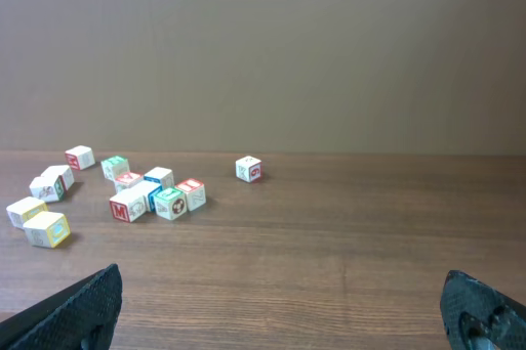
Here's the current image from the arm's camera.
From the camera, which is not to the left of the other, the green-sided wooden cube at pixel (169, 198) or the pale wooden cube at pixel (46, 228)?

The green-sided wooden cube

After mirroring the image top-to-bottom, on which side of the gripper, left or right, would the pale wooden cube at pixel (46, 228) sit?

Left

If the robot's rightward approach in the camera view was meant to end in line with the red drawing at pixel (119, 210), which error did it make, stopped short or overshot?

Overshot

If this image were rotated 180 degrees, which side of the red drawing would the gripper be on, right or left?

Left

